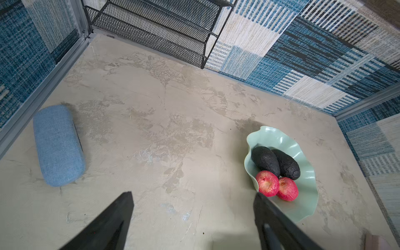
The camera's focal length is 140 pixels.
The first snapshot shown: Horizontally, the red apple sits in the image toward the right.
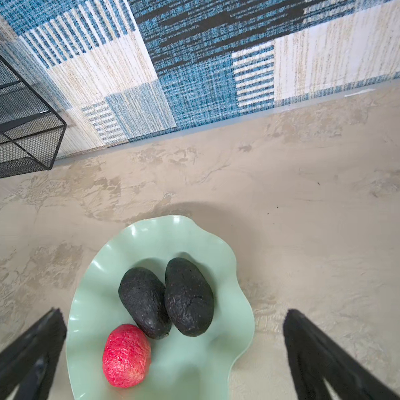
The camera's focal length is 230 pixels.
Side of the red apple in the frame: left.
